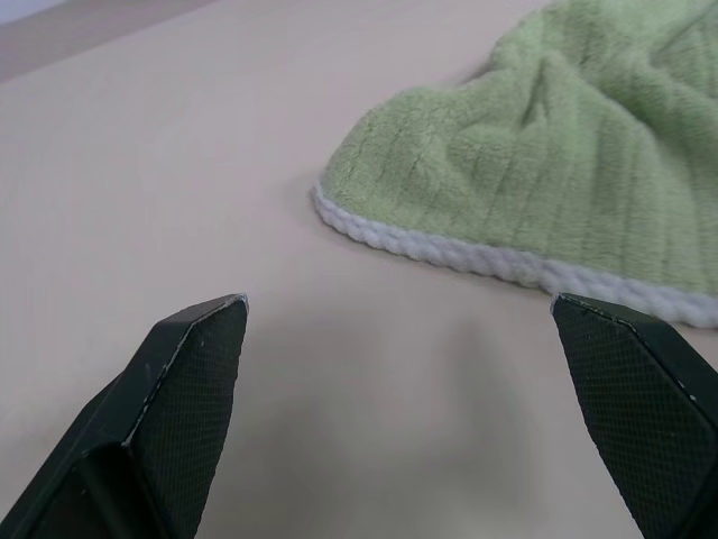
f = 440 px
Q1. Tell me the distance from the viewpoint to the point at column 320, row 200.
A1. Roughly 194 millimetres.

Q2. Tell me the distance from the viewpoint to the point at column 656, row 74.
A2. Roughly 176 millimetres.

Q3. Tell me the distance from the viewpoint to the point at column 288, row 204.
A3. Roughly 201 millimetres.

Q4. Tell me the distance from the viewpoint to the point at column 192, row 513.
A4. Roughly 68 millimetres.

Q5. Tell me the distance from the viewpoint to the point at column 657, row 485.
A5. Roughly 66 millimetres.

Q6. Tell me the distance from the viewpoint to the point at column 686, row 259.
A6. Roughly 144 millimetres.

